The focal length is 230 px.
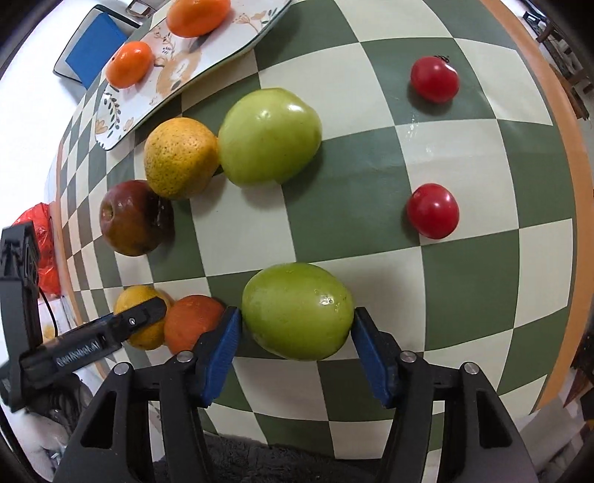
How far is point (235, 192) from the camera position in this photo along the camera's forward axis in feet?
0.510

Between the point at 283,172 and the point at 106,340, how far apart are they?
14.8 centimetres

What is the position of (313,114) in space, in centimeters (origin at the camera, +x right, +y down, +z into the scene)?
(0.9, -6.9, 10.0)

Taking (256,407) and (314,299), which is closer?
(314,299)

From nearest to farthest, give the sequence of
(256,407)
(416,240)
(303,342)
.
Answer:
(303,342) → (416,240) → (256,407)

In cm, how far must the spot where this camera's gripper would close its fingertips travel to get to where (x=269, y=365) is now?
7.5

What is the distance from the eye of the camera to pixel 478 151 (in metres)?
0.099

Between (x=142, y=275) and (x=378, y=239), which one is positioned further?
(x=142, y=275)

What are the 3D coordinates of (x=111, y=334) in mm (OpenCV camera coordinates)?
(-117, 53, 105)

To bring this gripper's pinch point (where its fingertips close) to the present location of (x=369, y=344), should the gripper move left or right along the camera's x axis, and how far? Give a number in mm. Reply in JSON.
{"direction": "right", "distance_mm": 29}

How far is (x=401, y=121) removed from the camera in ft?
0.370

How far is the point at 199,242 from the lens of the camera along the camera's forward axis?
0.567ft

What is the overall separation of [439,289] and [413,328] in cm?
3.1

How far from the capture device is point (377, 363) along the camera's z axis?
0.072 metres

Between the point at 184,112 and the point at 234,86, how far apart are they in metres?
0.054

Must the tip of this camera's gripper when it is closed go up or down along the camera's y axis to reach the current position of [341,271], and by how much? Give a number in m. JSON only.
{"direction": "up", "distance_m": 0.025}

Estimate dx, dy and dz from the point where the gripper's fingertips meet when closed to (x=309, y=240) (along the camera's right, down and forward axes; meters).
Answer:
(0.008, -0.044, 0.015)

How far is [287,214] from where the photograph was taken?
14.6 cm

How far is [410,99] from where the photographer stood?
0.352 ft

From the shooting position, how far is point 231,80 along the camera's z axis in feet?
0.463

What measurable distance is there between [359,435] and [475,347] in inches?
5.17

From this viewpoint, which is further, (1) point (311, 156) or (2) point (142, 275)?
(2) point (142, 275)

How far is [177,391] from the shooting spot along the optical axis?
0.053 metres

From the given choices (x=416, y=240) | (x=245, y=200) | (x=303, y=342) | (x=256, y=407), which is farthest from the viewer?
(x=256, y=407)

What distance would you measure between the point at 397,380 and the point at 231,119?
5.26 inches

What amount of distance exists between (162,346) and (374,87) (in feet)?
1.041

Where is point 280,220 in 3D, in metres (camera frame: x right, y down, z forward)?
(-0.010, -0.021, 0.148)
